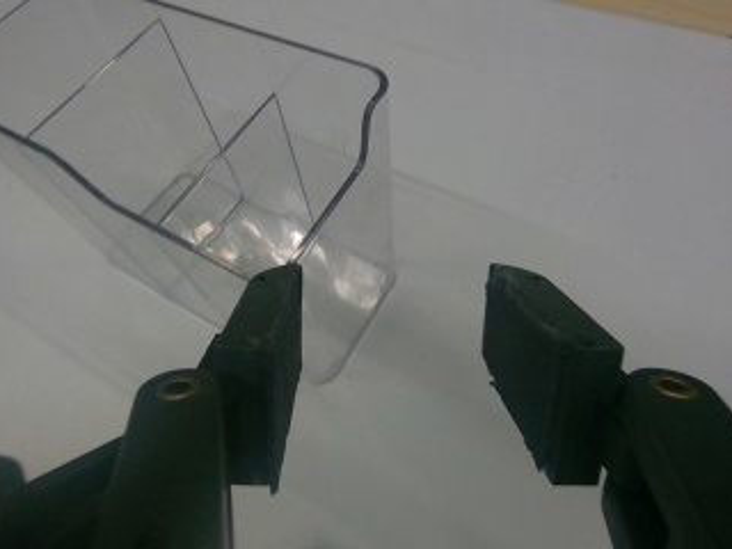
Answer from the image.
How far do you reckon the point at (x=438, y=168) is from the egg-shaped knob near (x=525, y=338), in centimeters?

no egg-shaped knob visible

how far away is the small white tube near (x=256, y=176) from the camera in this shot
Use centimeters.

not found

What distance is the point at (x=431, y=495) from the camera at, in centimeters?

about 17.0 cm

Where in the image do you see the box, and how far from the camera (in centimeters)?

(x=152, y=147), 23.2 cm

